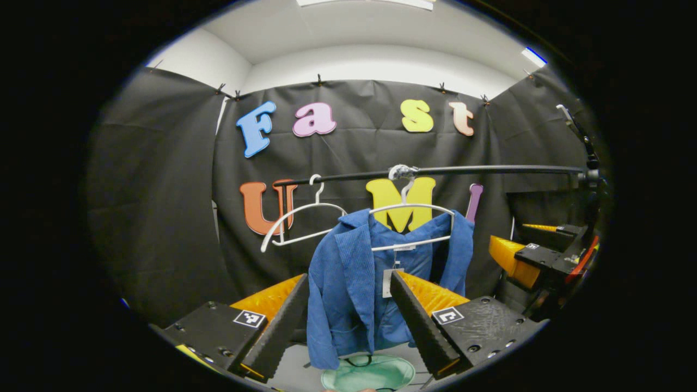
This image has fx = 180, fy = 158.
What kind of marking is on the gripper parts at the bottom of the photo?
They carry square black-and-white markers that look like coded tags.
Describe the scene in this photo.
A blue garment and white hangers are on a dark horizontal rail in front of a black fabric backdrop decorated with colourful letters. Two black and orange gripper fingers reach in from the bottom of the view, and another orange and black device is visible on the right. A pale green item sits below the garment.
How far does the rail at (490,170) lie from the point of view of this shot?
22.8 cm
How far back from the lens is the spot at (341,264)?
28.2 cm
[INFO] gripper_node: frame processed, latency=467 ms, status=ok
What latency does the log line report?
The log line reports a latency of 467 ms.
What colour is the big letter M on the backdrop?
Yellow
